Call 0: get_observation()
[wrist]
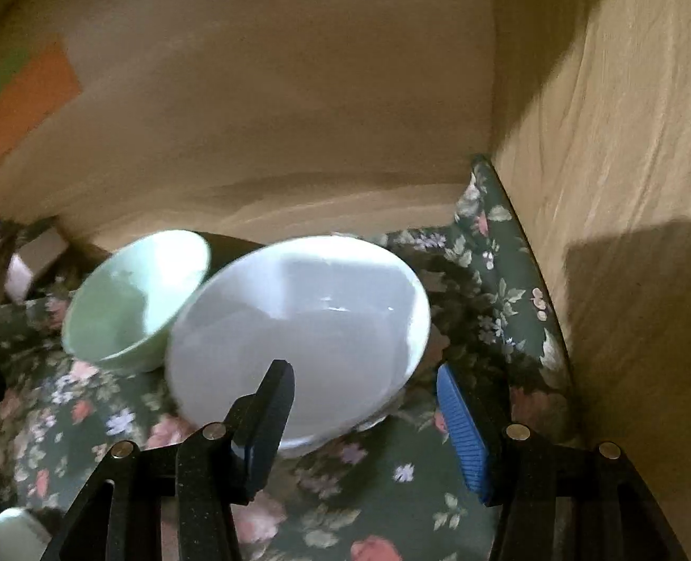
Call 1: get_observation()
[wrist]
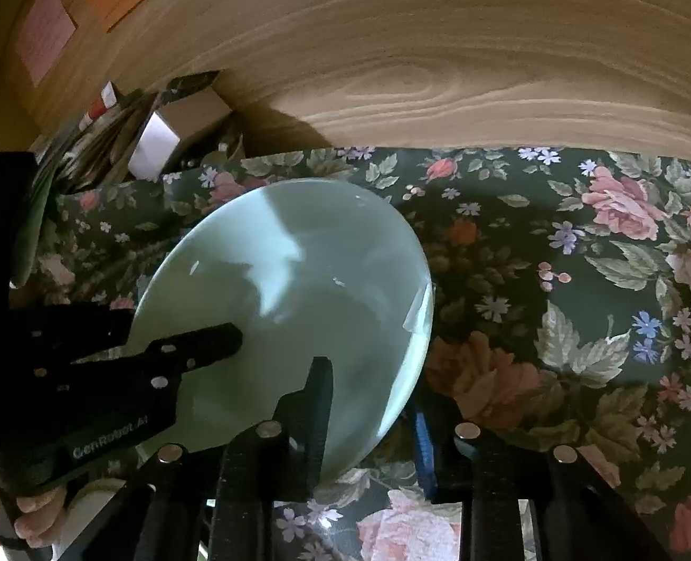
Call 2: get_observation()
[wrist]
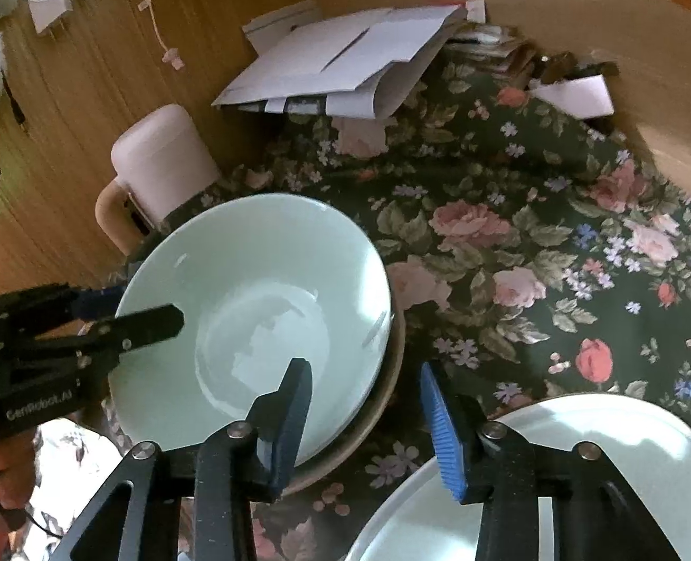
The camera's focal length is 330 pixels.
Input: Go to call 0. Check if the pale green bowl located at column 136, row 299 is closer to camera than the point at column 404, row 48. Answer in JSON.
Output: {"value": false}
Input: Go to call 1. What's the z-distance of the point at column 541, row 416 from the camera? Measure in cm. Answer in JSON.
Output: {"value_cm": 10.6}
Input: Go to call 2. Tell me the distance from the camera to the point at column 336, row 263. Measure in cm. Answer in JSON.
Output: {"value_cm": 16.1}
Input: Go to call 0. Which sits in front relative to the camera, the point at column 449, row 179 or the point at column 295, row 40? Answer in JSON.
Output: {"value": "point at column 295, row 40"}
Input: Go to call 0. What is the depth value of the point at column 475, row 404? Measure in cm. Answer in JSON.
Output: {"value_cm": 8.2}
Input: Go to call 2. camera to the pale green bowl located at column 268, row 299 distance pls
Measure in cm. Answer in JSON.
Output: {"value_cm": 18.6}
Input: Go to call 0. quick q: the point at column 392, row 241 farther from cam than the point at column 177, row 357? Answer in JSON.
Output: {"value": true}
